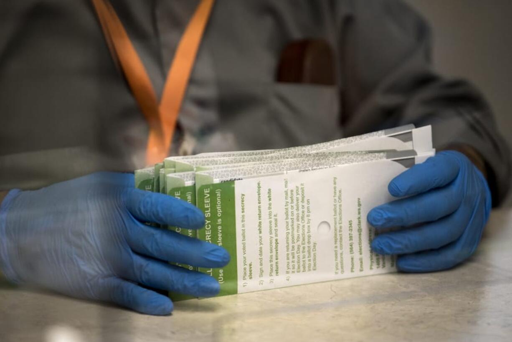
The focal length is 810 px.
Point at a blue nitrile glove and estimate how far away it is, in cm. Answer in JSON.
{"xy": [434, 214], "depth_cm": 60.5}
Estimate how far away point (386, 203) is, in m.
0.586
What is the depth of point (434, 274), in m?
0.618
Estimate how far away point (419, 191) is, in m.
0.591
